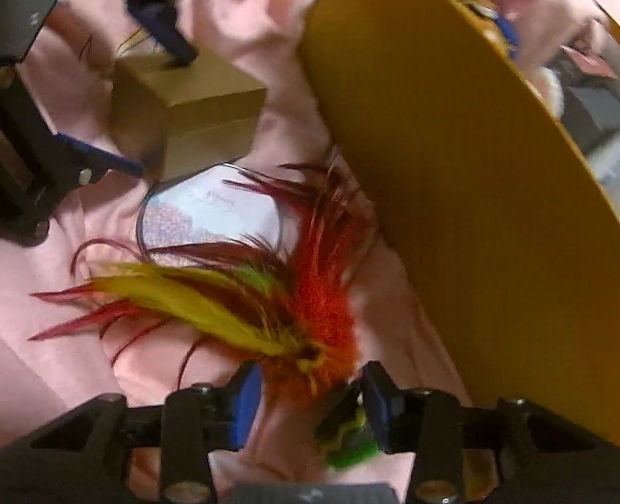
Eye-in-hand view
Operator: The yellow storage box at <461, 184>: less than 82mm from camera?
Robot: No.
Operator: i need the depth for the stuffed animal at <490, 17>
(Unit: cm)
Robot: 21.9
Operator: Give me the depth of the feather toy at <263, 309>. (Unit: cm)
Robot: 17.2
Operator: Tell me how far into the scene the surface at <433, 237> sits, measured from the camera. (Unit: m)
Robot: 0.199
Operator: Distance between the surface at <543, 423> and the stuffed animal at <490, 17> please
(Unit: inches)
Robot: 9.5
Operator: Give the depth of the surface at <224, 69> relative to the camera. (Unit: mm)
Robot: 180
